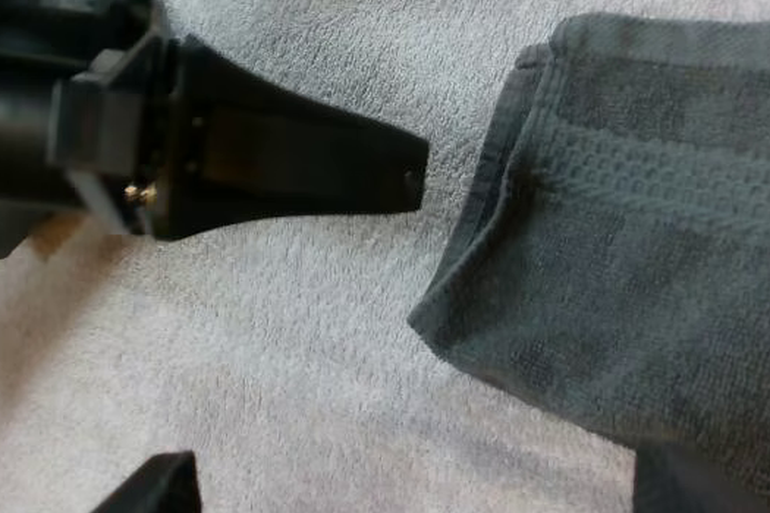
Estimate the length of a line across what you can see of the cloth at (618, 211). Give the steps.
True size ~ 15.8 cm
Edge pixels: (618, 16), (618, 440)
Size in pixels = 440 - 16 = 424 px
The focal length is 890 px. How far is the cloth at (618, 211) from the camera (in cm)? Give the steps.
Depth = focal length * true size / size in pixels = 890 * 15.8 / 424 = 33.2 cm
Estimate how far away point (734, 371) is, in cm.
29.7
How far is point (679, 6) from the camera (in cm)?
33.4
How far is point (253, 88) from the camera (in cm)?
24.3
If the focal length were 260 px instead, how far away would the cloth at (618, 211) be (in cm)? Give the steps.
Depth = focal length * true size / size in pixels = 260 * 15.8 / 424 = 9.7 cm
